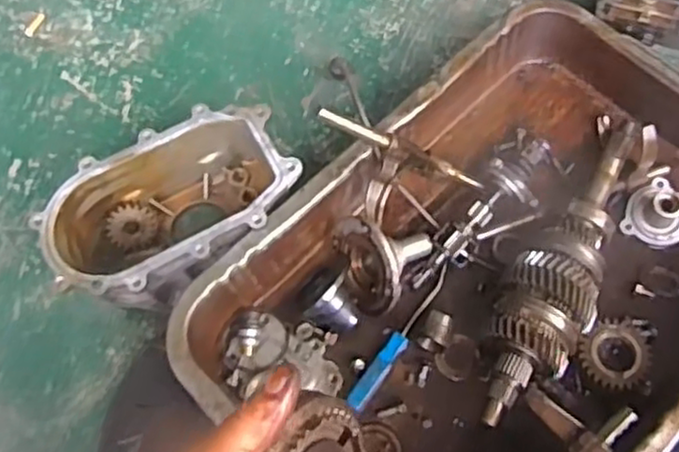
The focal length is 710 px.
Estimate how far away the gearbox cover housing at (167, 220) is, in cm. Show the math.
Edge pixels: (65, 288), (266, 112)
Physical size parallel to the image plane ≈ 30.9 cm
Size in pixels = √((266 − 65)² + (288 − 112)²) = 267 px
Depth = focal length × physical size ÷ size in pixels = 710 × 30.9 ÷ 267 = 82.2 cm
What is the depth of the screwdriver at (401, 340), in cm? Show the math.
Edge pixels: (447, 266), (349, 406)
Physical size parallel to the image plane ≈ 19.3 cm
Size in pixels = √((447 − 349)² + (406 − 266)²) = 171 px
Depth = focal length × physical size ÷ size in pixels = 710 × 19.3 ÷ 171 = 80.1 cm
